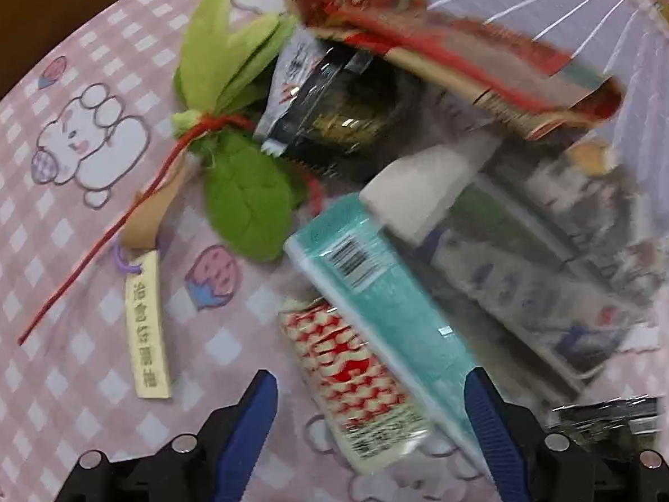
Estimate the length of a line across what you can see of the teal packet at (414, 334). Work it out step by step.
Physical size ≈ 2.8 cm
Endpoints: (381, 359), (441, 315)
Size in the image = √((441 − 381)² + (359 − 315)²) = 74 px
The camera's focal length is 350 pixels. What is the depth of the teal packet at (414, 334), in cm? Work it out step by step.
Distance = focal length × physical size ÷ size in the image = 350 × 2.8 ÷ 74 = 13.2 cm
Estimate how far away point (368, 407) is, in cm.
12.9
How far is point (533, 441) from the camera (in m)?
0.07
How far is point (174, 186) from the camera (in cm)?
11.5
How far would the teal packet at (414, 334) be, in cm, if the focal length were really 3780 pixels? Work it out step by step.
Distance = focal length × physical size ÷ size in the image = 3780 × 2.8 ÷ 74 = 143.0 cm
